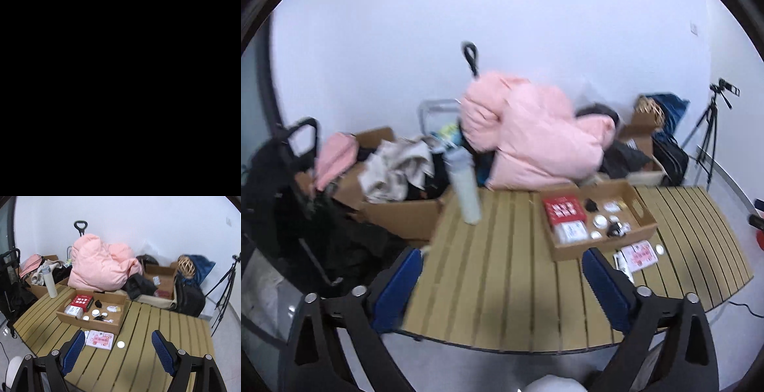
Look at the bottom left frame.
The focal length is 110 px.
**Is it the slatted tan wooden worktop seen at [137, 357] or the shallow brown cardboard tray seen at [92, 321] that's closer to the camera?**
The slatted tan wooden worktop is closer.

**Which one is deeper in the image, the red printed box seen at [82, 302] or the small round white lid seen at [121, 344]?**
The red printed box, I'd say.

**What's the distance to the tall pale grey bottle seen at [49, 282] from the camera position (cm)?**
Looks like 56.6 cm.

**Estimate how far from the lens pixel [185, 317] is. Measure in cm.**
Looks like 52.2 cm.

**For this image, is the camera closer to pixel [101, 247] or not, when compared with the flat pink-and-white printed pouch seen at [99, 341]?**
No.

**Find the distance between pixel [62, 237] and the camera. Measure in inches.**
42.3 in, roughly.

